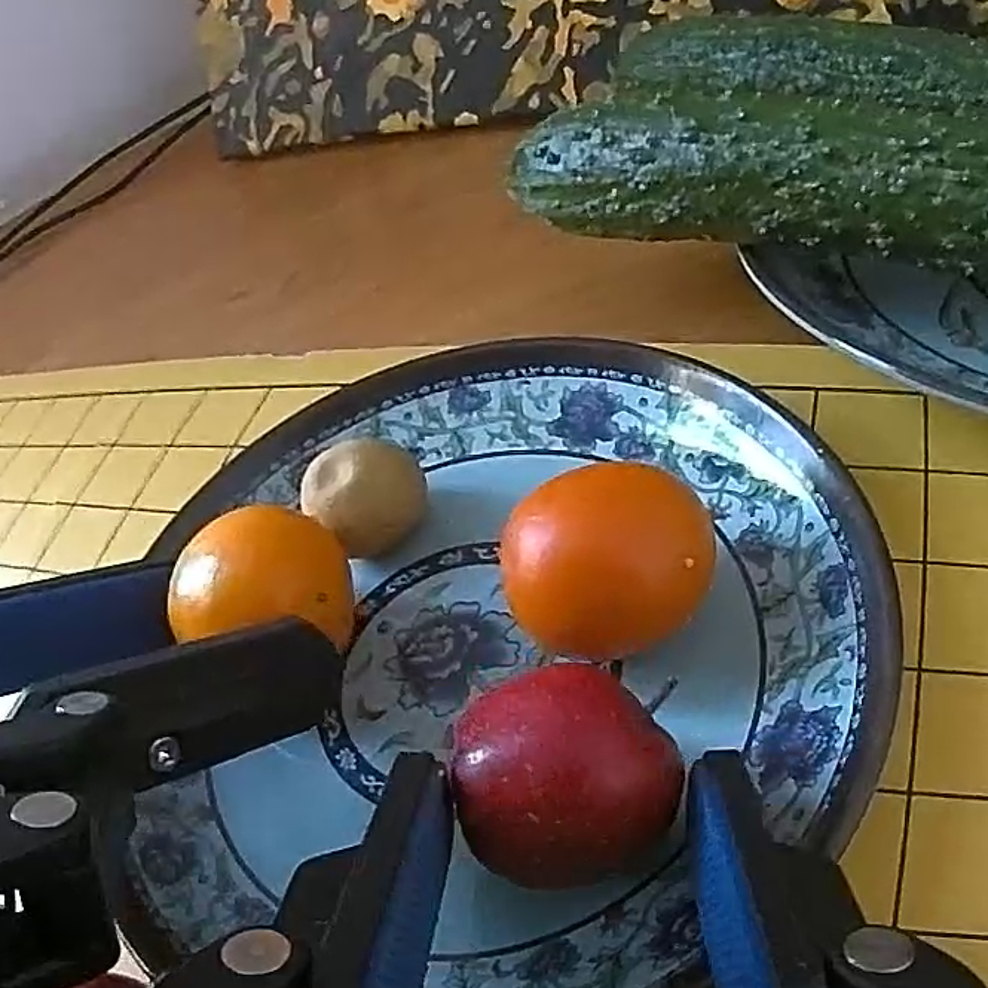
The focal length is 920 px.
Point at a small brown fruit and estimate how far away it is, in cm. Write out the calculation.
Position in the image: (360, 495)
Edge pixels: (323, 450), (412, 533)
Apparent size = sqrt((412 - 323)^2 + (533 - 450)^2) = 122 px
Real size ≈ 2.4 cm
Distance = focal length * real size / apparent size = 920 * 2.4 / 122 = 18.1 cm
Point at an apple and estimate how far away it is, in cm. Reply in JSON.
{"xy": [563, 773], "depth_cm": 11.0}
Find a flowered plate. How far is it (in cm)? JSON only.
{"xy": [853, 587], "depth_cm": 14.4}
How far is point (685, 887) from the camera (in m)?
0.125
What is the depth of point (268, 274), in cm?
29.2
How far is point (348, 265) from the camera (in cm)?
28.1
